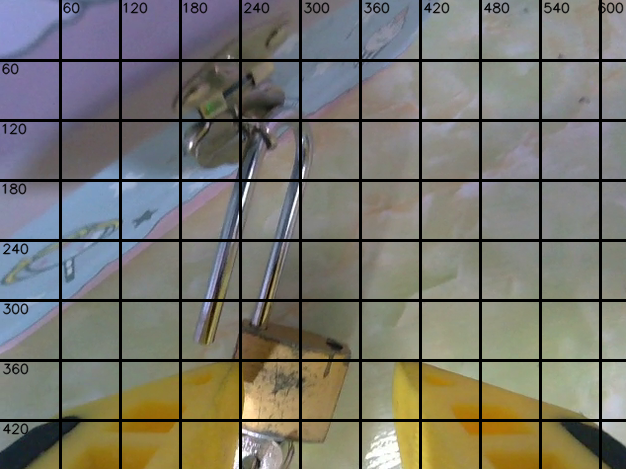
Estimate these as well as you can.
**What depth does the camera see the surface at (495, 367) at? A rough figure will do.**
Depth: 12 cm.

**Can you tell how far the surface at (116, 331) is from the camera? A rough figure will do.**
I'd estimate 11 cm.

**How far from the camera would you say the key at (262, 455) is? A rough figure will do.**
Maybe 11 cm.

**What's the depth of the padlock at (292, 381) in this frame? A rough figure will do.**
It's 10 cm away.

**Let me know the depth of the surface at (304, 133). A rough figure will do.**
About 9 cm.

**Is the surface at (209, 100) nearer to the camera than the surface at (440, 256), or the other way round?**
The surface at (209, 100) is closest.

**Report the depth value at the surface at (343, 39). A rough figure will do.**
Roughly 8 cm from the viewpoint.

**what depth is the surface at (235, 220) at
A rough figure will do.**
Close to 8 cm.

